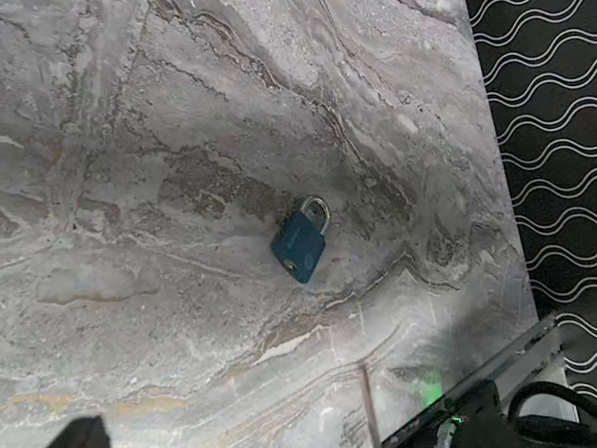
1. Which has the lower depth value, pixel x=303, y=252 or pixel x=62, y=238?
pixel x=62, y=238
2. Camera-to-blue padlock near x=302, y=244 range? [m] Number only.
0.390
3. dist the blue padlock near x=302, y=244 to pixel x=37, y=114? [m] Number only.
0.195
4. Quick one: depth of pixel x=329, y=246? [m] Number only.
0.430
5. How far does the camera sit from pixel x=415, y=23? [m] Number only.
0.571
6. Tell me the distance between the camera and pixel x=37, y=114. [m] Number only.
0.278
